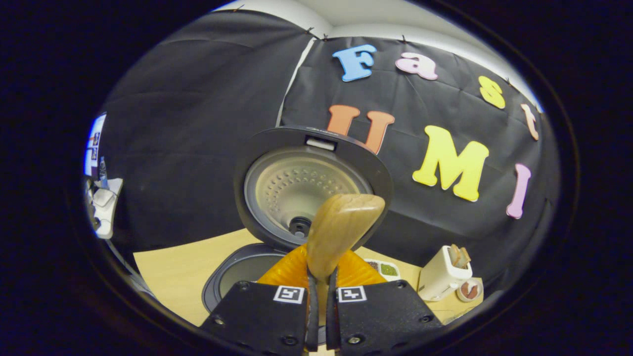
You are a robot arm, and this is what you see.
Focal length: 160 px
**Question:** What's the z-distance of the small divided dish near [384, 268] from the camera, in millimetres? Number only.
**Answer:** 466

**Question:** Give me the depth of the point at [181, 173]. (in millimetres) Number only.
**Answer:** 567

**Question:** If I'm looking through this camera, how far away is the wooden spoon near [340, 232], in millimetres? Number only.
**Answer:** 78

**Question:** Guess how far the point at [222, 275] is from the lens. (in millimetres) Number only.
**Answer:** 173

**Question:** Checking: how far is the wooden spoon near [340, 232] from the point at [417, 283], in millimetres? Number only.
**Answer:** 610

